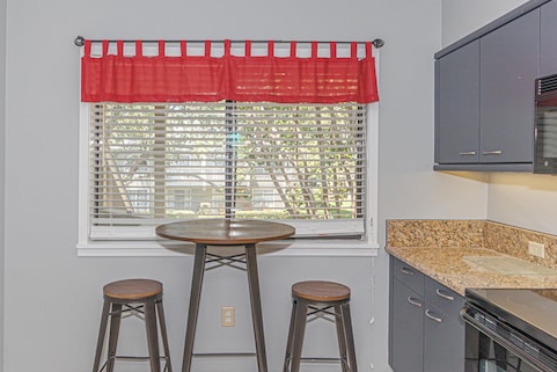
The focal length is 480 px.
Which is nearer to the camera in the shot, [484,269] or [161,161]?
[484,269]

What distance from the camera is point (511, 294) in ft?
6.20

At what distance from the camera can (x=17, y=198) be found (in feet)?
9.33

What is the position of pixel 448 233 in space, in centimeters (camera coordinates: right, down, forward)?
(104, 29, 306)

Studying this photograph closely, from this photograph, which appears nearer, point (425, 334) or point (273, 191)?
point (425, 334)

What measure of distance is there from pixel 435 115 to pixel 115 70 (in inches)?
76.3

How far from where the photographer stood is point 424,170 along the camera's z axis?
306cm

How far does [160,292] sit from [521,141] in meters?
1.87

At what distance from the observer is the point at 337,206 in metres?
3.08

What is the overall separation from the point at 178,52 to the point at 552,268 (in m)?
2.30

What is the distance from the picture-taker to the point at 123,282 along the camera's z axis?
263cm

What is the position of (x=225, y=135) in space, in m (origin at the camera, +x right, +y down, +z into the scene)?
(-0.33, -0.32, 2.98)

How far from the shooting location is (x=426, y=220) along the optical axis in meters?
3.06

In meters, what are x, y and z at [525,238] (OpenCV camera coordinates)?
(1.28, 0.27, 2.62)

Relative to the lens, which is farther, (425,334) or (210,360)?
(210,360)

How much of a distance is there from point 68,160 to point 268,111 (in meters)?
1.25

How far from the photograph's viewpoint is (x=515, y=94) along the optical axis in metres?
2.14

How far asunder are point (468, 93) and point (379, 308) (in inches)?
54.7

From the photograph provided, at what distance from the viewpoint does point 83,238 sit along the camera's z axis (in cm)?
289

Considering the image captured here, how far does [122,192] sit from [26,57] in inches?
39.4

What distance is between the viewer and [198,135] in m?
2.97
